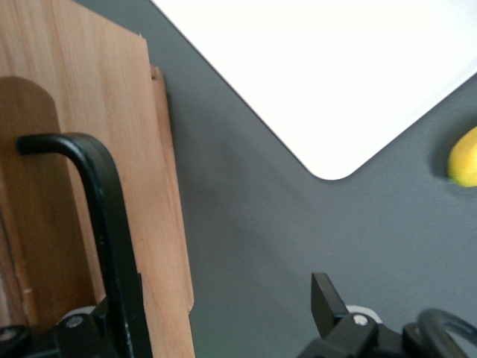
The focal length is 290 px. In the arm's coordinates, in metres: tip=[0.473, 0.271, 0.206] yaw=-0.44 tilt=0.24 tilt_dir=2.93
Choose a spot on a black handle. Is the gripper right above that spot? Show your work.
Black handle: at (112, 216)
Where the gripper would land: (276, 188)
Error right in the image ~ -0.027 m
Error up in the image ~ 0.048 m (measured parallel to the ground, though from here the point appears below the landing spot)
Image right, in the arm's axes = (cos(yaw), sin(yaw)) = (cos(-0.44), sin(-0.44)) = (0.905, -0.426)
Image up, in the arm's axes = (-sin(yaw), cos(yaw)) = (0.426, 0.905)
Move = error right * image right + error up * image up = -0.027 * (0.905, -0.426) + 0.048 * (0.426, 0.905) = (-0.004, 0.055) m
Target = tip + move = (0.473, 0.271) + (-0.004, 0.055) = (0.469, 0.326) m
Length of the move = sqrt((-0.004)**2 + 0.055**2) = 0.055 m
Lined up (within 0.02 m)? 0.055 >= 0.02, so no
